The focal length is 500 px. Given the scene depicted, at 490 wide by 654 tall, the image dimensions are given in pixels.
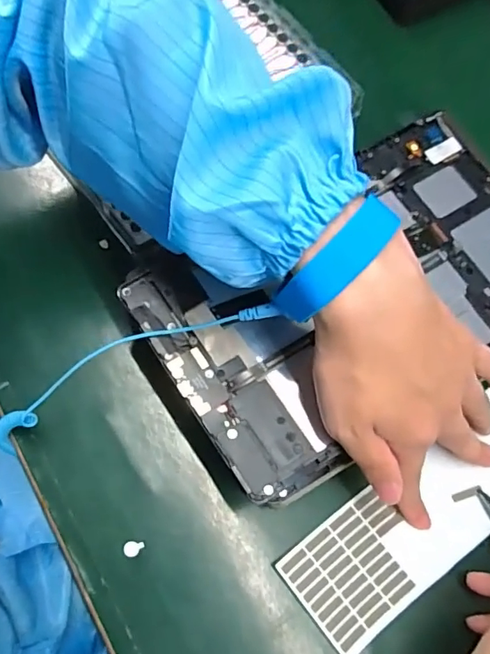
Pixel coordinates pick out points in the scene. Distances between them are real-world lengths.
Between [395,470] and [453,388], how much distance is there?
0.052 meters

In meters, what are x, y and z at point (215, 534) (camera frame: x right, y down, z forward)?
(-0.019, 0.134, 0.296)

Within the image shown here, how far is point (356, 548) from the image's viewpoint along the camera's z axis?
302mm

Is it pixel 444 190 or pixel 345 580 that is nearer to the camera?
pixel 345 580

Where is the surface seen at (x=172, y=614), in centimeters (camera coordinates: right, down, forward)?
(-4.4, 17.5, 27.1)

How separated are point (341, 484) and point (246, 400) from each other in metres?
0.097

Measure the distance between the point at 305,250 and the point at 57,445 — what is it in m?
0.197

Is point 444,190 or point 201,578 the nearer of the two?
point 201,578

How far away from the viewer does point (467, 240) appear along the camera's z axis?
0.336 meters

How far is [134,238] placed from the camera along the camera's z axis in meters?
0.366

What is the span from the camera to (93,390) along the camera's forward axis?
31.8cm

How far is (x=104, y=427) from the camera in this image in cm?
31.1

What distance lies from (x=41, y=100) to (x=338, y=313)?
0.173 m

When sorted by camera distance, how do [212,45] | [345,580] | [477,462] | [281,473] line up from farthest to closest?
1. [477,462]
2. [345,580]
3. [281,473]
4. [212,45]

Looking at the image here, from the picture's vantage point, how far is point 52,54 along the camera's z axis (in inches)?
9.45

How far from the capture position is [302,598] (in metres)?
0.279

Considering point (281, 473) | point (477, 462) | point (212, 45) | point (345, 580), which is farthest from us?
point (477, 462)

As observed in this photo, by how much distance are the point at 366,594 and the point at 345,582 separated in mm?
15

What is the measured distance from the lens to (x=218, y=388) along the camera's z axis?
278 mm

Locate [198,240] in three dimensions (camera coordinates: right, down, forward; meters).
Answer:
(-0.021, -0.033, 0.224)

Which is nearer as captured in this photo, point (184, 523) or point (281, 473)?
point (281, 473)

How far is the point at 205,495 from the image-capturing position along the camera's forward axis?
1.008 ft

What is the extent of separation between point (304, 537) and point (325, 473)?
0.140ft
